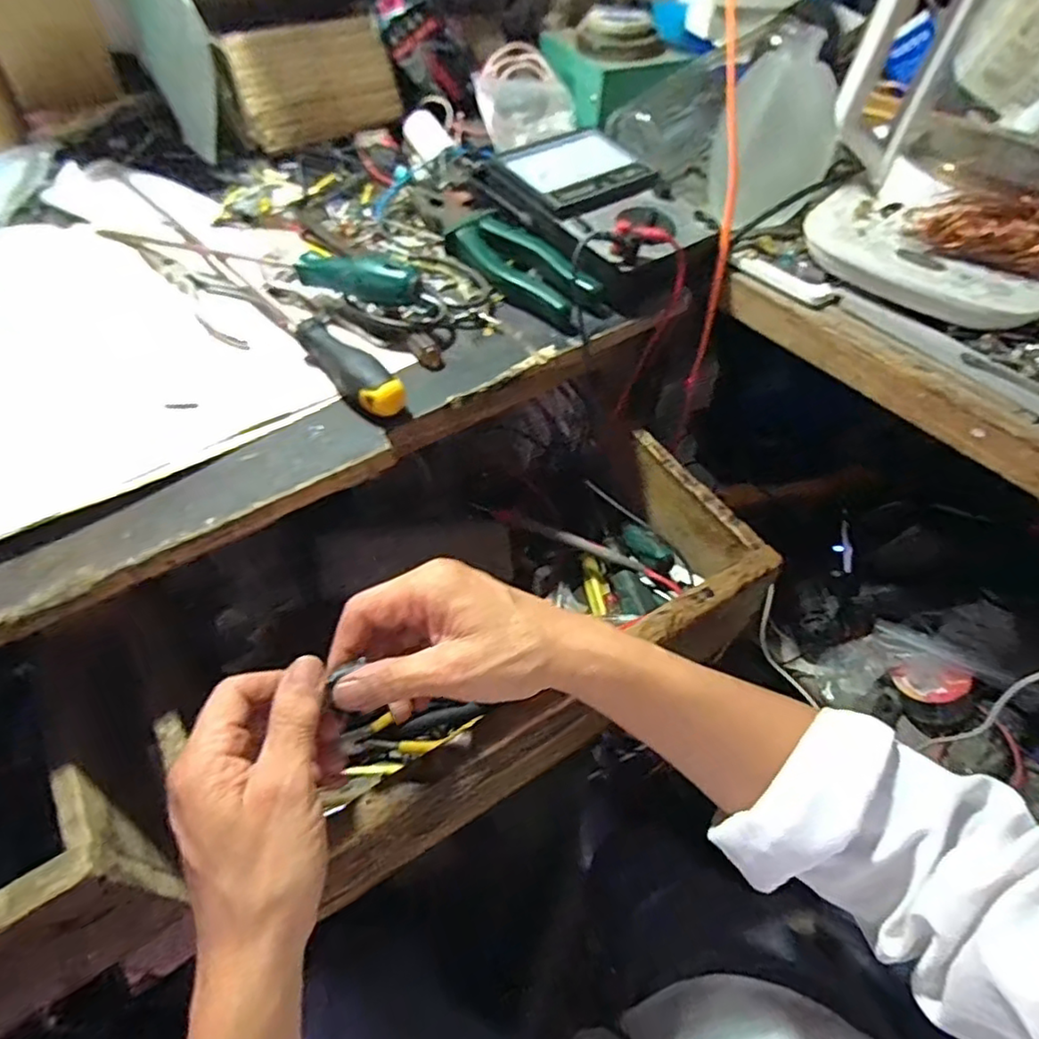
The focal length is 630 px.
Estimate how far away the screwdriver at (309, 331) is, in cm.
46.9
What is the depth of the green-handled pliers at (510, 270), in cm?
49.9
